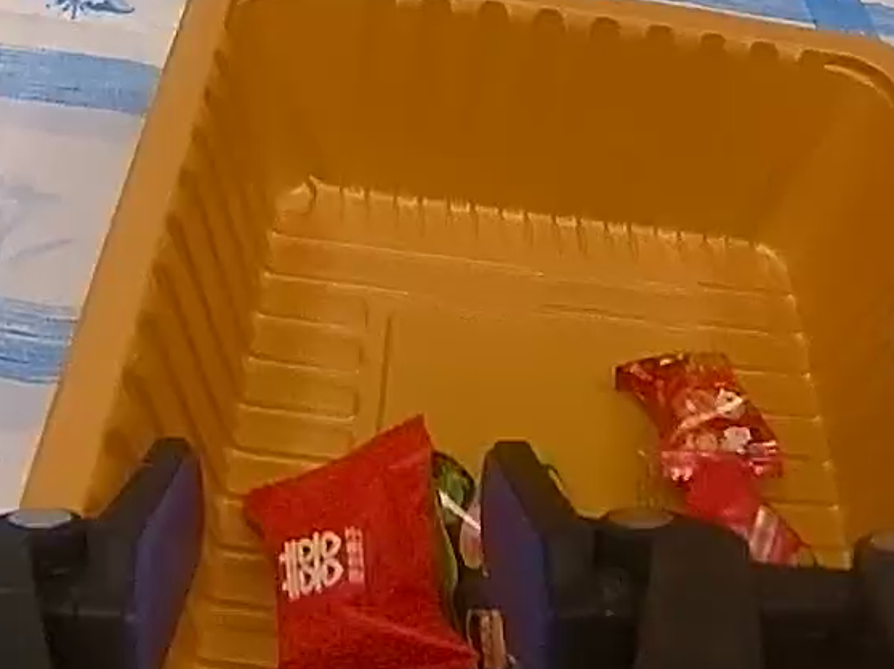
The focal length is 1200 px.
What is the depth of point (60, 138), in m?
0.368
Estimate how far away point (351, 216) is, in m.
0.354
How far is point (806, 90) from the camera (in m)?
0.336
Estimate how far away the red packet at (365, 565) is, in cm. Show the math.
Physical size ≈ 3.7 cm
Opposite edges: (274, 582), (446, 550)
Size in the image = √((446 − 274)² + (582 − 550)²) = 175 px
Depth = focal length × physical size / size in the image = 1200 × 3.7 / 175 = 25.4 cm
